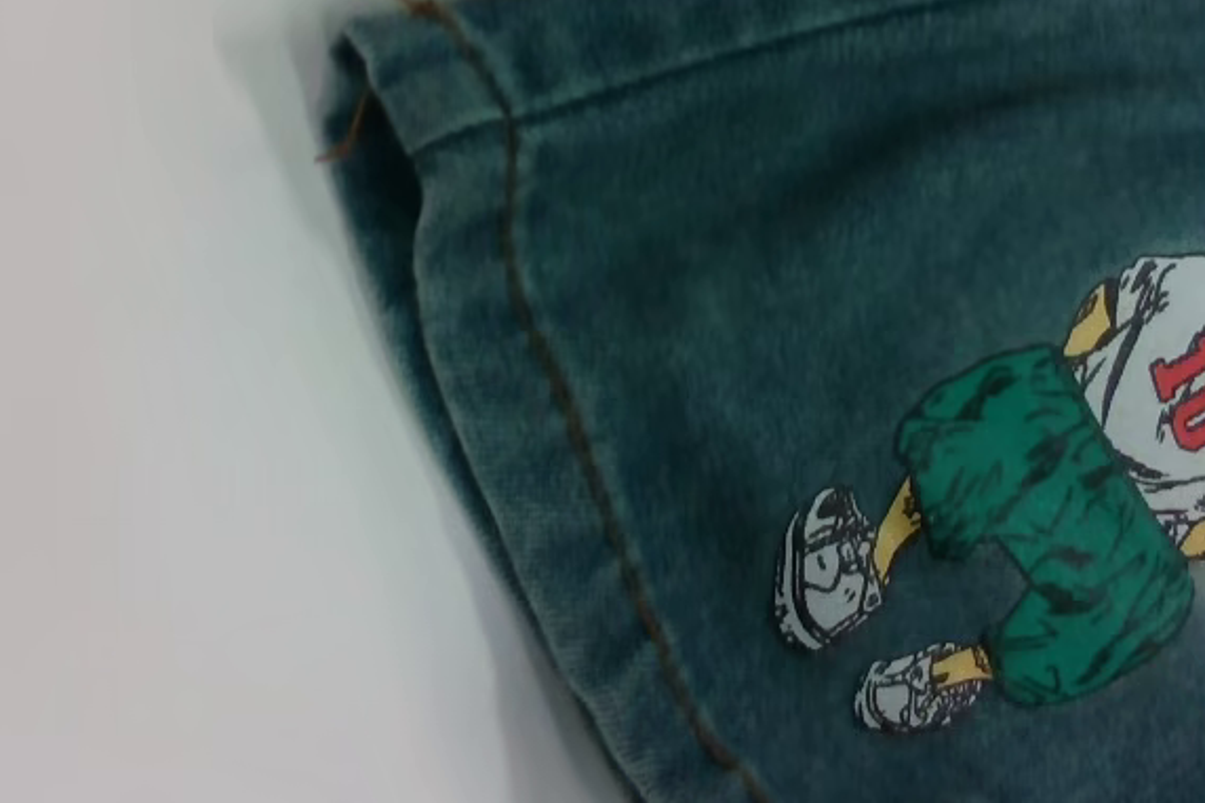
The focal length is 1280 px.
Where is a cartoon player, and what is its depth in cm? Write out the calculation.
Location: (1081, 490)
Edges: (982, 363), (1158, 648)
Apparent size = √((1158 − 982)² + (648 − 363)²) = 335 px
Actual size ≈ 5.5 cm
Distance = focal length × actual size / apparent size = 1280 × 5.5 / 335 = 21.0 cm
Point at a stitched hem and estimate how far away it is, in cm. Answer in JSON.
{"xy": [515, 321], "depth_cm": 17.8}
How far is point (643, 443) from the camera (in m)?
0.180
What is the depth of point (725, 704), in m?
0.181
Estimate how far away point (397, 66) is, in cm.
17.0
